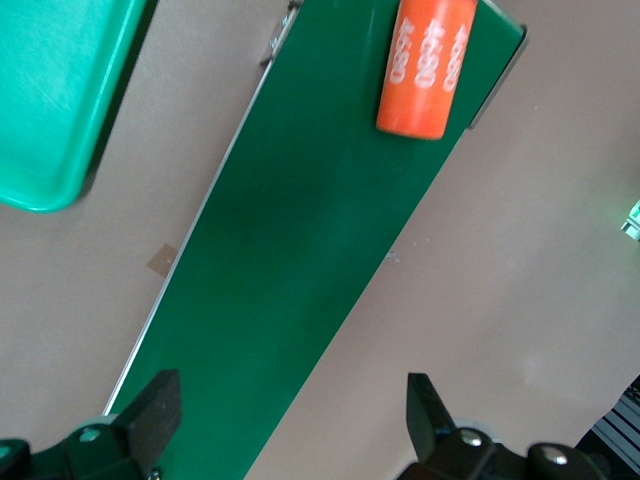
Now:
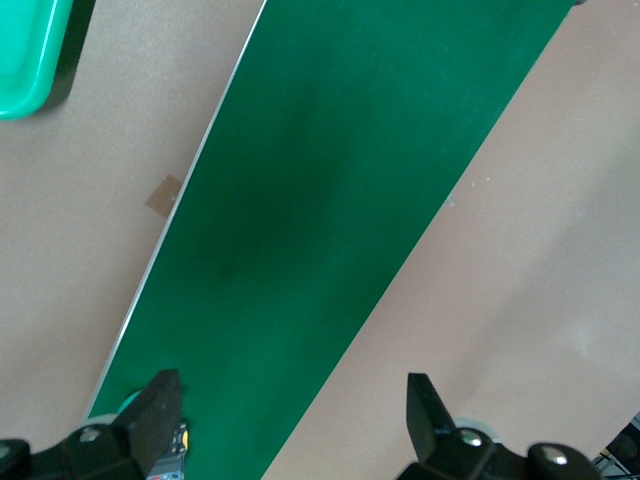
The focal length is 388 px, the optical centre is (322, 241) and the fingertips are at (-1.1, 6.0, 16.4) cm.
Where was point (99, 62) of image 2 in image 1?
[115, 165]
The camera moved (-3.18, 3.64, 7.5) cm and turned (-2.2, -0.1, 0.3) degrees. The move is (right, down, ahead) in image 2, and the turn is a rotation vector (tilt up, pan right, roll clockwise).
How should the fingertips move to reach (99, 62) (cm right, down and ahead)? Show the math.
Same point in image 1: (115, 165)
Lens distortion: small
Without the rotation = (115, 165) rotated by (2.2, 0.1, -0.3) degrees = (114, 151)
Shift in y = 151 - 62 = 89 px
Pixels from centre = 151 - 241 = -90 px
Depth = (focal length × move down - pixels from centre × move ahead) / shift = (388 × 3.64 - (-90) × 7.5) / 89 = (1412.32 - (-675)) / 89 = 2087.32 / 89 = 23.5 cm
Right of the camera ≈ -13.7 cm
Down from the camera ≈ -11.0 cm
Offset = (right, down, depth) - fingertips = (-13.7, -11.0, 23.5) - (-1.1, 6.0, 16.4) = (-12.6, -17.0, 7.1) cm
Would closing now pinch that exact spot? no
